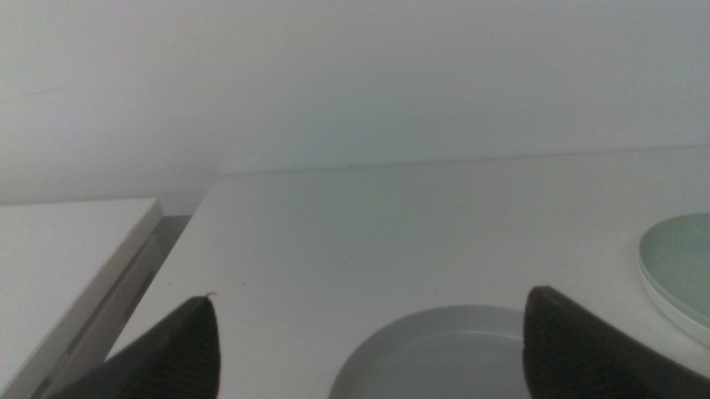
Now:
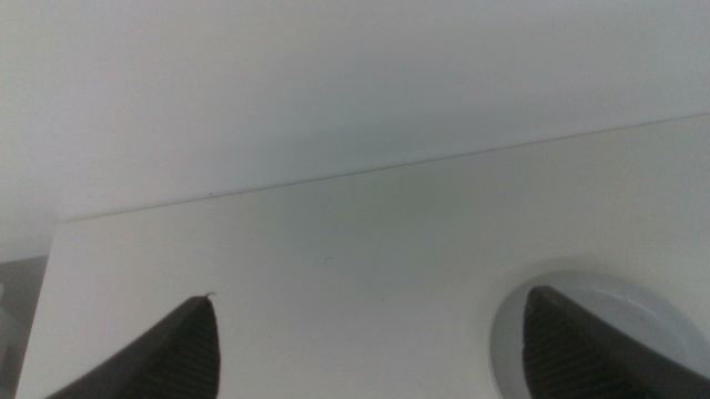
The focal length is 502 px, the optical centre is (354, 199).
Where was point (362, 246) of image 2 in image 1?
[489, 196]
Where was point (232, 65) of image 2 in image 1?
[388, 17]
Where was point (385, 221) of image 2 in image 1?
[513, 183]
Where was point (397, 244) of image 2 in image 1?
[526, 197]
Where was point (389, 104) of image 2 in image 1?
[523, 73]
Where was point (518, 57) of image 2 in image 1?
[652, 34]
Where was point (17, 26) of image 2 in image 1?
out of view
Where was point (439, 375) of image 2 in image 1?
[577, 282]
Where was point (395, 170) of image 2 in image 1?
[523, 153]
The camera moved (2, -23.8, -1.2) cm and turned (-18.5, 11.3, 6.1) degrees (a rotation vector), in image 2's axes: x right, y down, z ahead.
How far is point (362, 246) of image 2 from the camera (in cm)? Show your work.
Match in image 1: (489, 196)
Lens distortion: small
Without the rotation = (489, 196) rotated by (18.5, -11.3, -6.1) degrees = (381, 21)
Disparity in y = 21 − 246 = -225 px
Pixels from centre = 21 − 199 = -178 px
Depth = (focal length × move down − pixels from centre × move ahead) ÷ disparity = (502 × (-23.8) − (-178) × (-1.2)) ÷ (-225) = (-11947.6 − 213.6) ÷ (-225) = -12161.2 ÷ (-225) = 54.0 cm
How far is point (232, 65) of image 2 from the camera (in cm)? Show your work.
Match in image 1: (388, 17)
Lens distortion: small
Without the rotation = (388, 17) rotated by (18.5, -11.3, -6.1) degrees = (251, -201)
Disparity in y = -201 − 65 = -266 px
Pixels from centre = -201 − 199 = -400 px
Depth = (focal length × move down − pixels from centre × move ahead) ÷ disparity = (502 × (-23.8) − (-400) × (-1.2)) ÷ (-266) = (-11947.6 − 480) ÷ (-266) = -12427.6 ÷ (-266) = 46.7 cm
